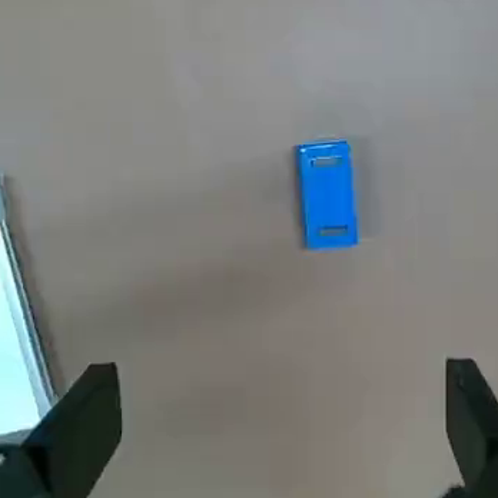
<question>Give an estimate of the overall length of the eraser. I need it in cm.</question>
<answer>approx. 11cm</answer>
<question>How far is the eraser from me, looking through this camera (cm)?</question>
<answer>approx. 55cm</answer>
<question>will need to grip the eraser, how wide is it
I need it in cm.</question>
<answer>approx. 6cm</answer>
